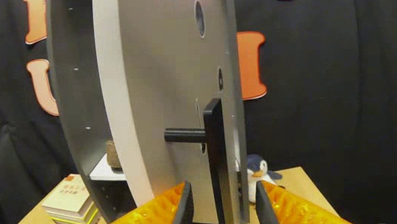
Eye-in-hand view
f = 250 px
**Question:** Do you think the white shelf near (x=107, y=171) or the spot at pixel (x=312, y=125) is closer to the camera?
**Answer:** the white shelf near (x=107, y=171)

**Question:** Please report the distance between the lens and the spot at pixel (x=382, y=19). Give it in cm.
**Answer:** 69.6 cm

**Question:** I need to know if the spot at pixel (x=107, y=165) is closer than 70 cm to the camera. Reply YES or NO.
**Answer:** YES

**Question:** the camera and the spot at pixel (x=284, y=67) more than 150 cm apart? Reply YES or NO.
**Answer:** NO

